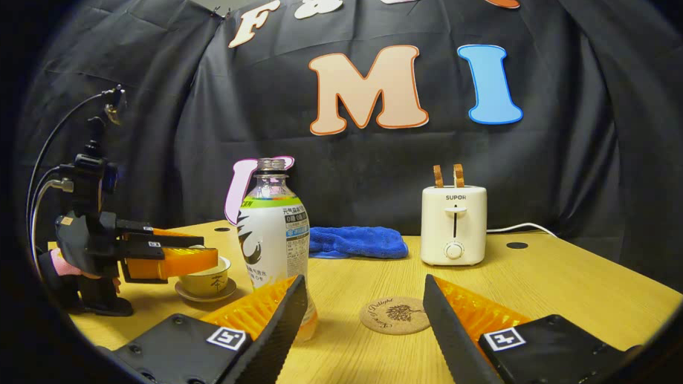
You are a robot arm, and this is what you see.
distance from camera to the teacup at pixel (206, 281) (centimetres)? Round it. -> 29 centimetres.
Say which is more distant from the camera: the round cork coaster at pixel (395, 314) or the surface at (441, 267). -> The surface at (441, 267) lies farther out.
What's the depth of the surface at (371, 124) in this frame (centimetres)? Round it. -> Looks like 74 centimetres.
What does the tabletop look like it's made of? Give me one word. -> Wood
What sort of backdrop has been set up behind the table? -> It's a black fabric curtain decorated with large colourful letters.
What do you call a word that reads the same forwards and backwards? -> A palindrome
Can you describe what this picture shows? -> A gripper with orange-lined fingers reaches over a wooden table holding a bottle, a cup, a round coaster, a blue cloth and a white toaster, with black fabric and colourful letters behind.
